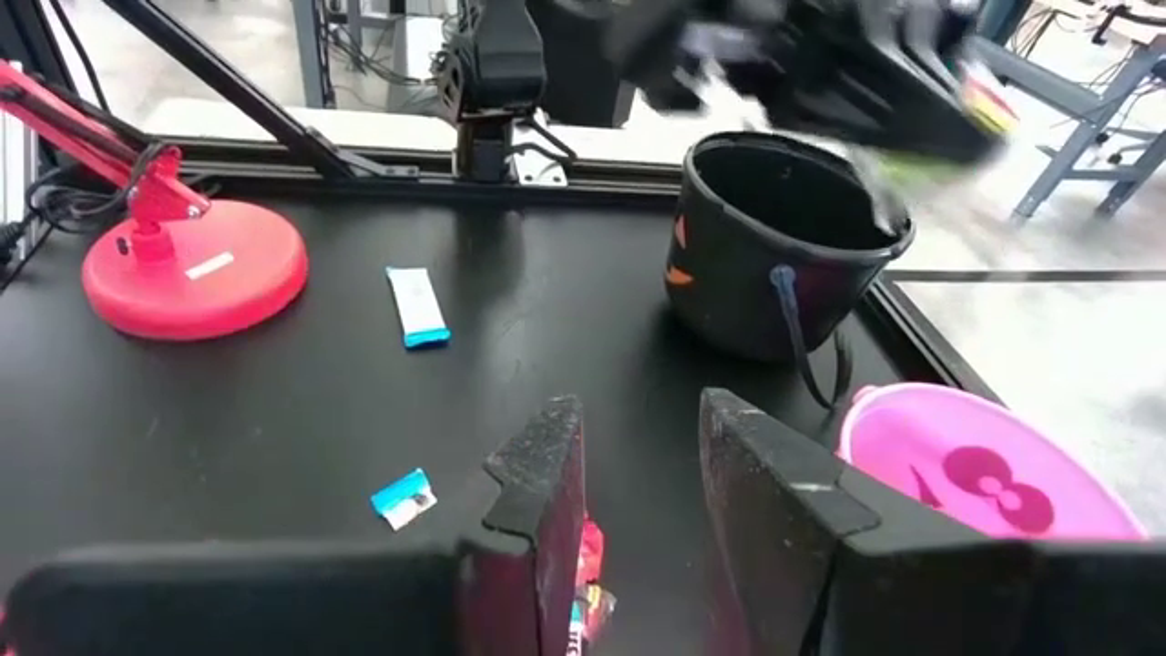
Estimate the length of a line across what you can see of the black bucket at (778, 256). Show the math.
Physical span ~ 14.4 cm
Edges: (679, 213), (862, 294)
Apparent span = sqrt((862 - 679)**2 + (294 - 213)**2) = 200 px
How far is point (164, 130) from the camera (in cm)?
61.2
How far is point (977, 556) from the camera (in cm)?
4.4
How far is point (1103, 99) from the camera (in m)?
2.62
